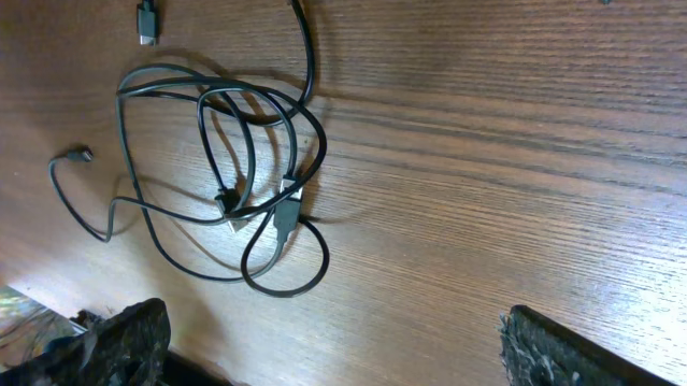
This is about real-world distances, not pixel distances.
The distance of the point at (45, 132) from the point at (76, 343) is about 13.8 in.
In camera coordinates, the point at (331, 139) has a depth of 7.1 in.
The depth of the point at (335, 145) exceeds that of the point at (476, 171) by 1.1 in.
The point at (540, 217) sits 5.9 in from the camera.
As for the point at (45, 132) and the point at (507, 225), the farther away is the point at (45, 132).
